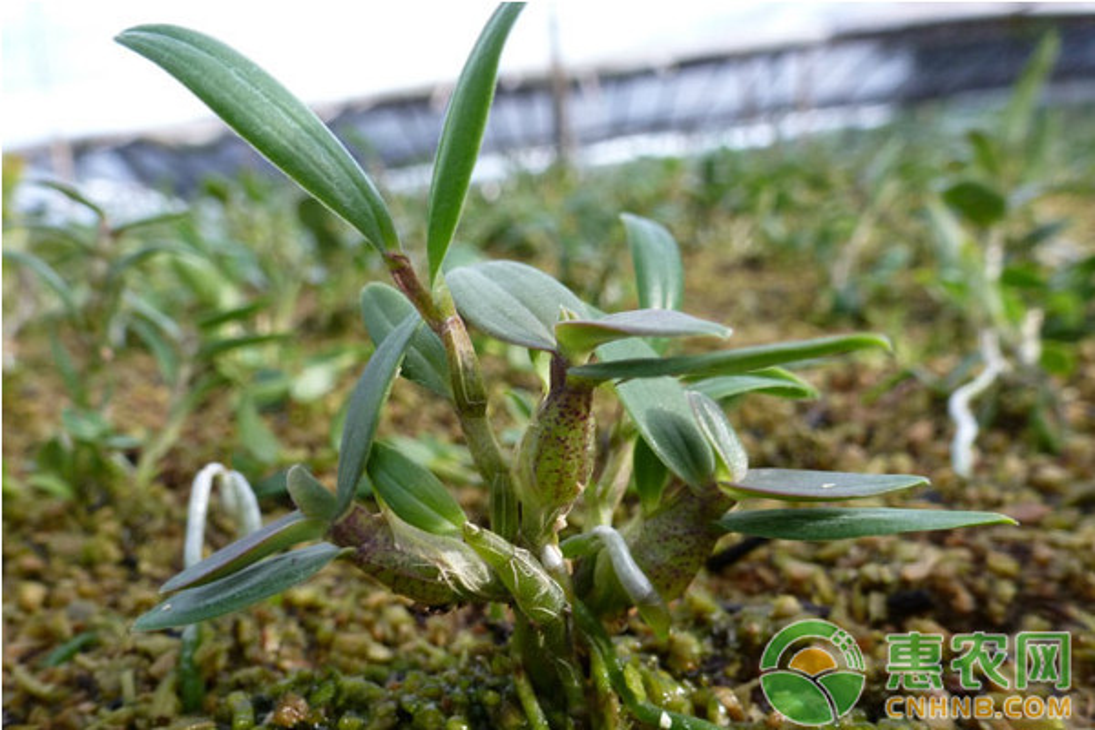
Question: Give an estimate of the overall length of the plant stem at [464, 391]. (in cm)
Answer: 3.6 cm or so.

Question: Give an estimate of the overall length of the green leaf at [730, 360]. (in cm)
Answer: 3.2 cm or so.

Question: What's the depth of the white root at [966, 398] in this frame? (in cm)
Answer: The camera is 23.0 cm from the white root at [966, 398].

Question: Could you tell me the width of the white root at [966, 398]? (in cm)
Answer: Around 0.5 cm, I'd say.

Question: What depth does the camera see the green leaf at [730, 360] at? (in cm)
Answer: About 10.2 cm.

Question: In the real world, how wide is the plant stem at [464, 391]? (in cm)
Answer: Around 0.4 cm, I'd say.

